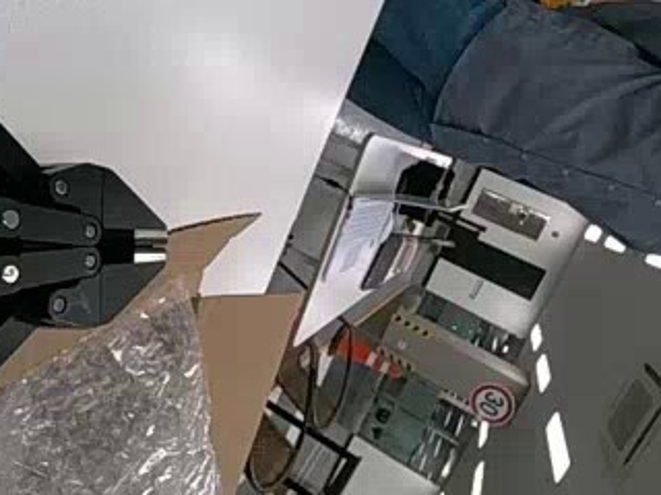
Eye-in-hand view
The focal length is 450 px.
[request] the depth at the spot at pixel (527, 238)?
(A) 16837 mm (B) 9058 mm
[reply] B
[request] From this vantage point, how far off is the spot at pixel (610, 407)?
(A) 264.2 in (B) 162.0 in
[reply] B
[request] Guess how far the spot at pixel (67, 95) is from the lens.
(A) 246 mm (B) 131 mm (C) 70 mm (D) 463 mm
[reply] A
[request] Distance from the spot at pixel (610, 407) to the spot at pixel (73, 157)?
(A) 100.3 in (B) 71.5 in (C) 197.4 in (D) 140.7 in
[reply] C
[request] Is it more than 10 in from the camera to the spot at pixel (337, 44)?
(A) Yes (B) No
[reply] A
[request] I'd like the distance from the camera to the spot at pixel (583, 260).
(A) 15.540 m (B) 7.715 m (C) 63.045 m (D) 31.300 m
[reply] B
